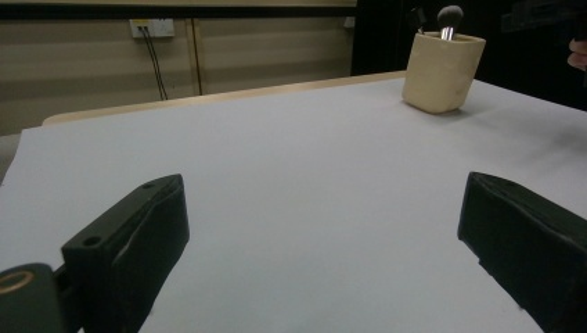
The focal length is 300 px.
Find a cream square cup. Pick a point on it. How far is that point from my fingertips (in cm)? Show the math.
Where the fingertips would meet: pixel (319, 186), depth ≈ 11.4 cm
Cream square cup: pixel (443, 63), depth ≈ 42.8 cm
Ahead = object depth - fingertip depth = 42.8 - 11.4 = 31.4 cm
Right of the fingertips ≈ 20.5 cm
Down from the fingertips ≈ -15.6 cm
Straight-line distance = √(ahead² + right² + down²) = √(31.4² + 20.5² + (-15.6)²) = 40.6 cm
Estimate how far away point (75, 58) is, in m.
1.216
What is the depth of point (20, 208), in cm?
25.5
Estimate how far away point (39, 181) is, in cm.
28.7
